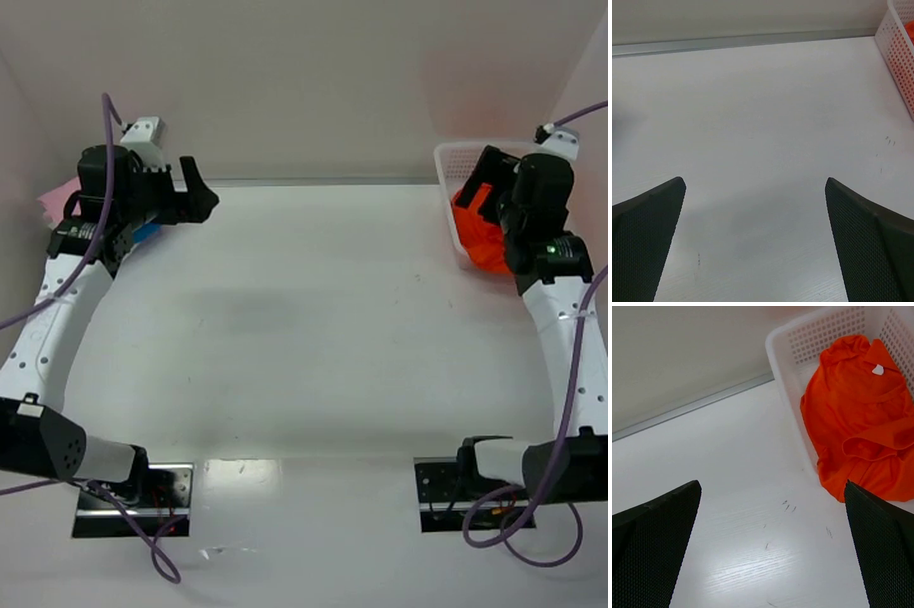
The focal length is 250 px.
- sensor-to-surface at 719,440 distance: 57.1 centimetres.
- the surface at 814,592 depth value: 41.3 centimetres.
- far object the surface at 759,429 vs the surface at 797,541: The surface at 759,429.
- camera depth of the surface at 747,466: 52.9 centimetres.
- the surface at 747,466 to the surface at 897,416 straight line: 31.0 centimetres.
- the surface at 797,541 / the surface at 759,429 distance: 24.8 centimetres.
